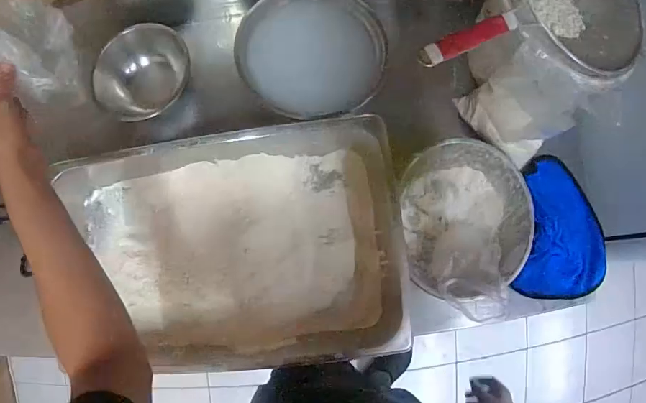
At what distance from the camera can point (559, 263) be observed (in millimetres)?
673

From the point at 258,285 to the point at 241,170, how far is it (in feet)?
0.590

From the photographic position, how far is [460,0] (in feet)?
2.668

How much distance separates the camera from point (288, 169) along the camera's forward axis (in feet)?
2.279

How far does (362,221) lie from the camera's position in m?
0.678

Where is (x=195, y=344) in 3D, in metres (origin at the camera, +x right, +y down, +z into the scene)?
(-0.198, 0.228, 0.655)

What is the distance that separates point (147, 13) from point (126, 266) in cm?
47.4

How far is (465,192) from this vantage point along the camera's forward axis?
27.56 inches

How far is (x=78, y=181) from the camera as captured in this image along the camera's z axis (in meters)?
0.675

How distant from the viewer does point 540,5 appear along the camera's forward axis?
549mm

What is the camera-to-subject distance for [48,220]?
15.28 inches

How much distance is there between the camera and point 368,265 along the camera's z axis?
67.5 cm

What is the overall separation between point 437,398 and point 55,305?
1.498 m

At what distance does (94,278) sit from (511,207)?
0.598 metres

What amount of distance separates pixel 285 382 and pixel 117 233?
1.200ft

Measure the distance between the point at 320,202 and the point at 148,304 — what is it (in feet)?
1.054

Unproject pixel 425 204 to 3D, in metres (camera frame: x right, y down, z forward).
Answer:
(0.165, 0.004, 0.696)

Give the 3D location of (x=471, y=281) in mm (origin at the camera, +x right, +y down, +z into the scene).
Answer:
(222, 113, 622)
